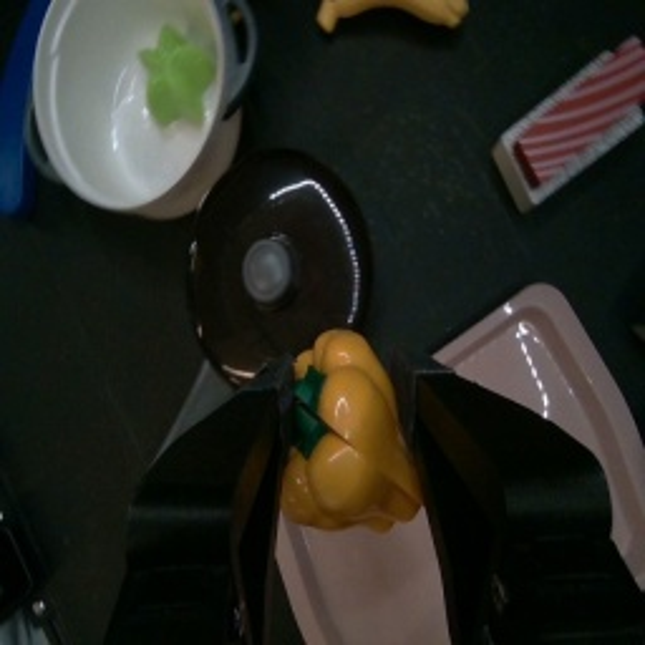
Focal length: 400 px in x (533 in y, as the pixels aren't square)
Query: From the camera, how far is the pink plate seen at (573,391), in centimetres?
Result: 26
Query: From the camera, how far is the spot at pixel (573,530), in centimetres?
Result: 7
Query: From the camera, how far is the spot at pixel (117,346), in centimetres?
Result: 30
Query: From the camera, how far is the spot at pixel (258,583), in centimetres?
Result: 10
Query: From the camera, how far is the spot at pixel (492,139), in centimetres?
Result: 28
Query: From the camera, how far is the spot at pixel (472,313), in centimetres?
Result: 27
